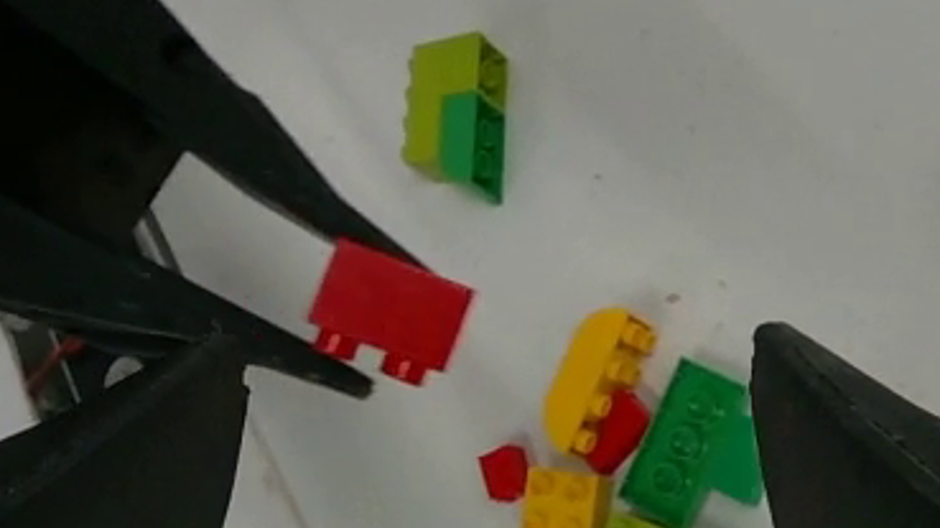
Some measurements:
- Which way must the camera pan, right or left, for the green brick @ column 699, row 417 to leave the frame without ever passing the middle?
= left
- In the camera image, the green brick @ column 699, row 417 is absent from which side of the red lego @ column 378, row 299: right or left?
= left
